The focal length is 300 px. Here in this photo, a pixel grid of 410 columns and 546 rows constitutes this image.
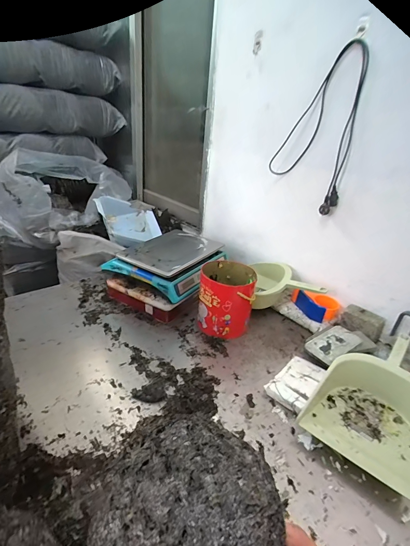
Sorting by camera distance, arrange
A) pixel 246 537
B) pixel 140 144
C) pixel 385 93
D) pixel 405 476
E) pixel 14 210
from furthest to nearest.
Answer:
pixel 140 144 → pixel 14 210 → pixel 385 93 → pixel 405 476 → pixel 246 537

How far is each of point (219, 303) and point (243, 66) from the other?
0.822 metres

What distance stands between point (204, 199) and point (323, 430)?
1.020 meters

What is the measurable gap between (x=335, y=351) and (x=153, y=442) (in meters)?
0.565

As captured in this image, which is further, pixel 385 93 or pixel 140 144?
pixel 140 144

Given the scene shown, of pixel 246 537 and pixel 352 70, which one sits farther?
pixel 352 70

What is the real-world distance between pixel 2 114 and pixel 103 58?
1.959 ft

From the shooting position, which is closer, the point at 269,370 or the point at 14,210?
the point at 269,370

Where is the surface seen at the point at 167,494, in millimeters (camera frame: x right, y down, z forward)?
(-41, 242, 325)

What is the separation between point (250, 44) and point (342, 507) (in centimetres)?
124.9

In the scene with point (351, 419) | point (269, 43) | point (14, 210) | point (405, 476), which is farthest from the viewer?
point (14, 210)

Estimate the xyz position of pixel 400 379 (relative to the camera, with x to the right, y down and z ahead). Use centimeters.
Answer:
(42.5, 23.3, 65.0)

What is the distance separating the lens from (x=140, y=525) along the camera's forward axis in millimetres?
309

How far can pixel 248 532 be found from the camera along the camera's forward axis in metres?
0.296

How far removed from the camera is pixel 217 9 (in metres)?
1.045

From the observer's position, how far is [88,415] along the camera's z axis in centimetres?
63.2

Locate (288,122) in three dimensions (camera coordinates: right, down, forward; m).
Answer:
(0.261, -0.472, 0.935)

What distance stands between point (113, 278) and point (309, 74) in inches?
34.19

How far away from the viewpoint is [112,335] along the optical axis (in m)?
0.861

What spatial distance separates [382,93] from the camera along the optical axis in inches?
28.04

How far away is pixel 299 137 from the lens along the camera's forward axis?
36.46 inches

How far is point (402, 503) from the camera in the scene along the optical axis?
1.704ft

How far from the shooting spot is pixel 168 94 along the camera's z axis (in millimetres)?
1553
